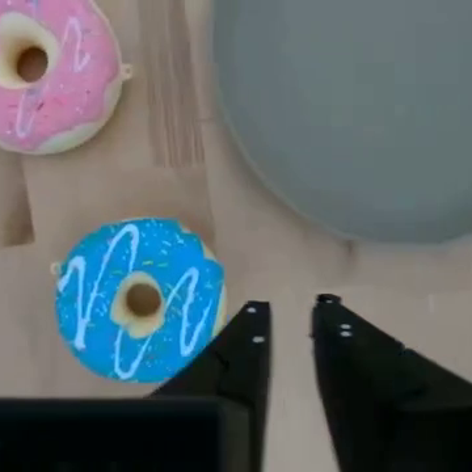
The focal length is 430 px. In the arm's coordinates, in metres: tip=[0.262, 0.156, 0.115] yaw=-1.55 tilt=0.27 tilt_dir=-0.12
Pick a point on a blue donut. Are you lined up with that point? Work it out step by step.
Blue donut: pixel (140, 302)
Going straight down, the gripper lands at: (261, 251)
Offset right in the image ≈ -0.056 m
Offset up in the image ≈ -0.019 m
Image right, in the arm's axes = (cos(yaw), sin(yaw)) = (cos(-1.55), sin(-1.55)) = (0.021, -1.000)
Image up, in the arm's axes = (-sin(yaw), cos(yaw)) = (1.000, 0.021)
Move = offset right × image right + offset up × image up = -0.056 × (0.021, -1.000) + (-0.019) × (1.000, 0.021) = (-0.020, 0.056) m
Goal = tip + move = (0.262, 0.156) + (-0.020, 0.056) = (0.242, 0.212) m
Length of the move = √((-0.020)² + 0.056²) = 0.059 m
Lined up (within 0.02 m)? 0.059 ≥ 0.02, so no
